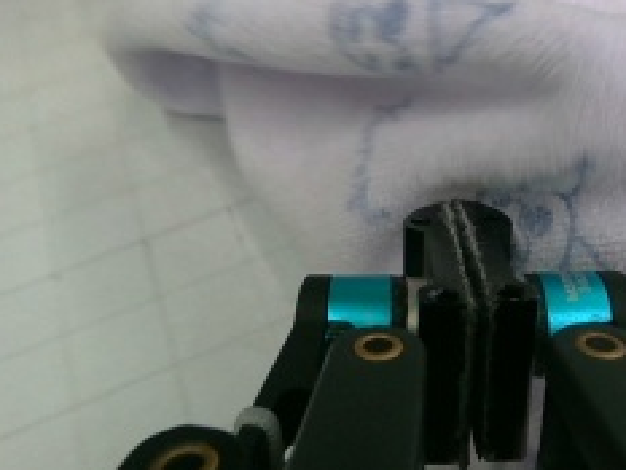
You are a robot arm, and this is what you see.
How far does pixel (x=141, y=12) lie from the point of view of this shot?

~17.2 centimetres

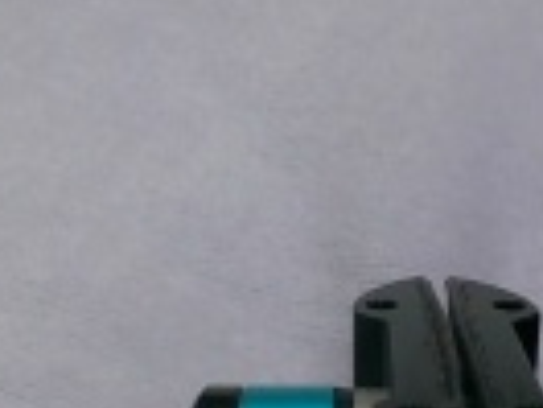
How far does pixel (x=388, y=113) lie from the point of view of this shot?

~19.5 centimetres

